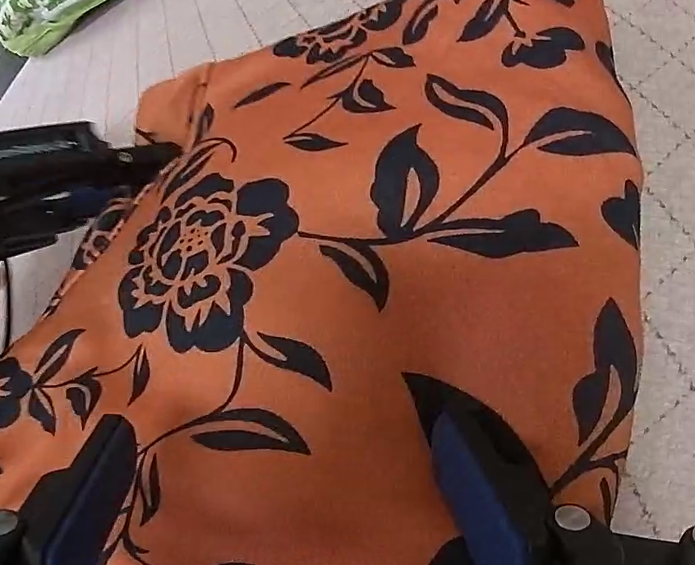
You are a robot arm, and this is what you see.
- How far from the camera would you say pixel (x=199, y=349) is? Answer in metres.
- It's 0.147 metres away.
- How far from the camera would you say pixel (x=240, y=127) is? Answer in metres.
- It's 0.198 metres away.
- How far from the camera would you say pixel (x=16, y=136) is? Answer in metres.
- It's 0.159 metres away.
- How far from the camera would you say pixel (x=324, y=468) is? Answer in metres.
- It's 0.114 metres away.
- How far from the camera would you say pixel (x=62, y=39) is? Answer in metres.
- It's 0.546 metres away.
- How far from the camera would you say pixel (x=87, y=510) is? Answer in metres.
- It's 0.077 metres away.
